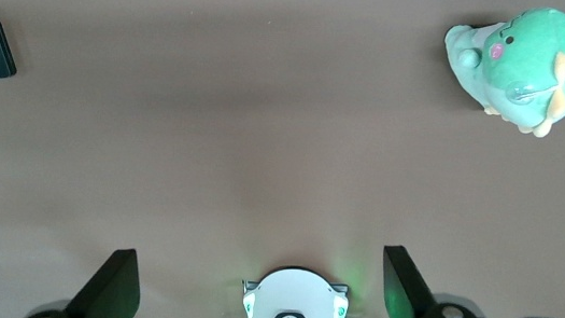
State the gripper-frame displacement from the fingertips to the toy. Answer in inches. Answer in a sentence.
The fingertips need to go 9.7 inches right, 2.6 inches up and 9.8 inches forward.
